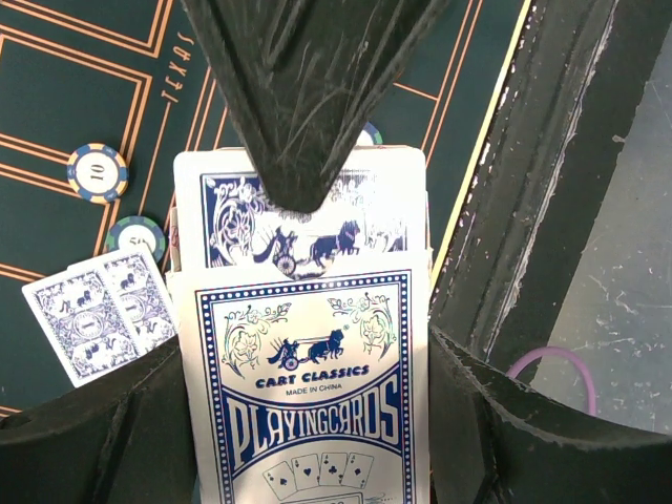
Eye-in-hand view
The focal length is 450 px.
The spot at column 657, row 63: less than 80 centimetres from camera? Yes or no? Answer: Yes
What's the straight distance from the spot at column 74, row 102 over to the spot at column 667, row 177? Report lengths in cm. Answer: 47.1 centimetres
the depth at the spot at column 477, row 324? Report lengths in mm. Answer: 377 millimetres
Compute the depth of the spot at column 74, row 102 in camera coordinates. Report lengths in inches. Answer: 12.6 inches
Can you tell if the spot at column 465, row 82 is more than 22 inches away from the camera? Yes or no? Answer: No
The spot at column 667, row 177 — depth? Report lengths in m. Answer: 0.374 metres
